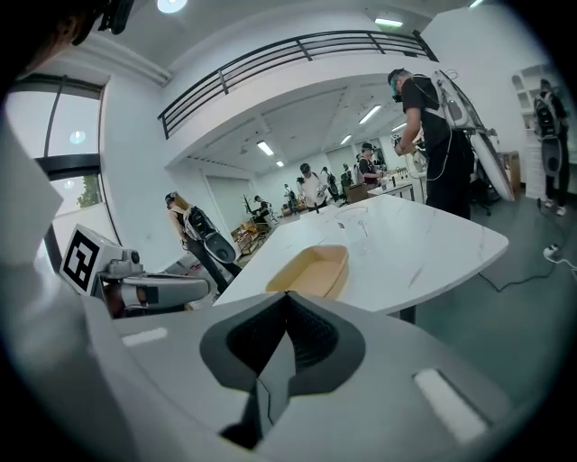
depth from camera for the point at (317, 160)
~5.06 m
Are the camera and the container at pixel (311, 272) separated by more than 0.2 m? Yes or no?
Yes
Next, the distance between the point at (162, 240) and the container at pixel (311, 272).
~2.60 m
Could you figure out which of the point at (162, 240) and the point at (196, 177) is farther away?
The point at (196, 177)
